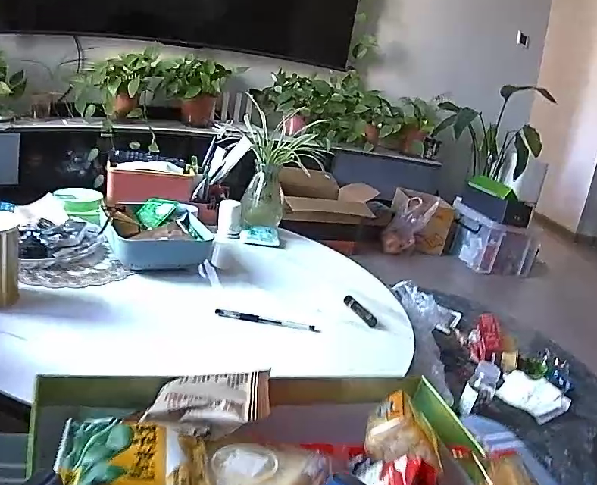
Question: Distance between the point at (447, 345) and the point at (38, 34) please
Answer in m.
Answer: 1.80

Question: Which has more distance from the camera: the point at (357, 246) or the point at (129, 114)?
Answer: point at (357, 246)

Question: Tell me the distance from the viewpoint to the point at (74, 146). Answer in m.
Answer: 1.93

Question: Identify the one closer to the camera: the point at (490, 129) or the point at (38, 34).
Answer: point at (38, 34)

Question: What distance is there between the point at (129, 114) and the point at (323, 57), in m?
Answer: 0.93

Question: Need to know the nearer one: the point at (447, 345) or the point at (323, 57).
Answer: point at (447, 345)

